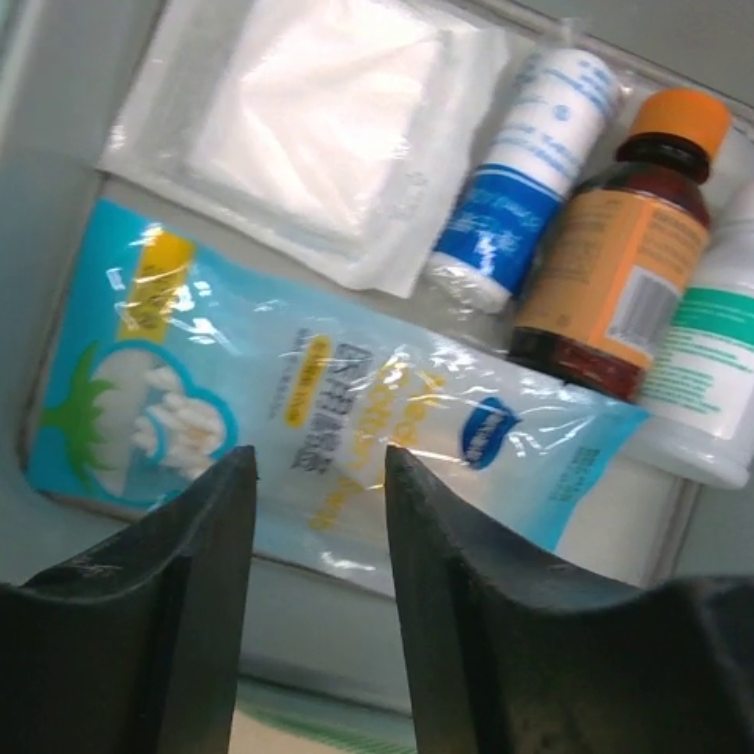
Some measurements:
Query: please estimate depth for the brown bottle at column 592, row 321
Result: 183 mm
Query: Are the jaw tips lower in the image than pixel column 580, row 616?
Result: no
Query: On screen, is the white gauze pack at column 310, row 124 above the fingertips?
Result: yes
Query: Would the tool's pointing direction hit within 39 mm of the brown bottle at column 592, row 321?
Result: no
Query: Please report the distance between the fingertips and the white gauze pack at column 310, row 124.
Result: 107 mm
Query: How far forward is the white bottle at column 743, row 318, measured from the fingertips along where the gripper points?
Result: 57 mm
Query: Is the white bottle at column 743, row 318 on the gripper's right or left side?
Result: right
